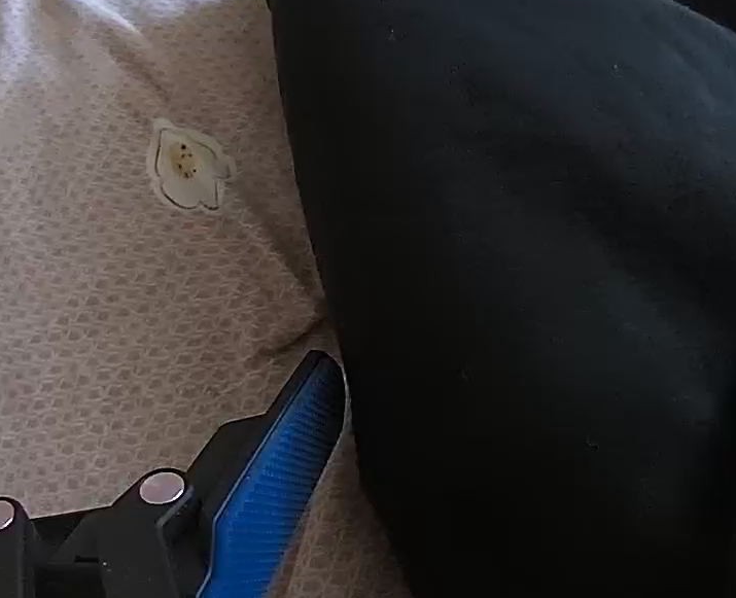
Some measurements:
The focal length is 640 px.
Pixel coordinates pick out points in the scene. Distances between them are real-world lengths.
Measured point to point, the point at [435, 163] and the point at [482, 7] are 4.4 centimeters apart.
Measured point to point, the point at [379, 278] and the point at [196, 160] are 9.3 centimeters apart.
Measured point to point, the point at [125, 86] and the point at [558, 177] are 15.2 centimeters apart.
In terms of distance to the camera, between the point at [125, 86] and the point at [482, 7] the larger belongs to the point at [125, 86].
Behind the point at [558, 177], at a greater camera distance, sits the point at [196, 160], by 7.2 centimeters.
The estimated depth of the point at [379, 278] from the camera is 11.4 centimeters.
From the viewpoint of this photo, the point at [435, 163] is 11.3 centimeters away.
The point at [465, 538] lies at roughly 9.9 centimeters from the camera.
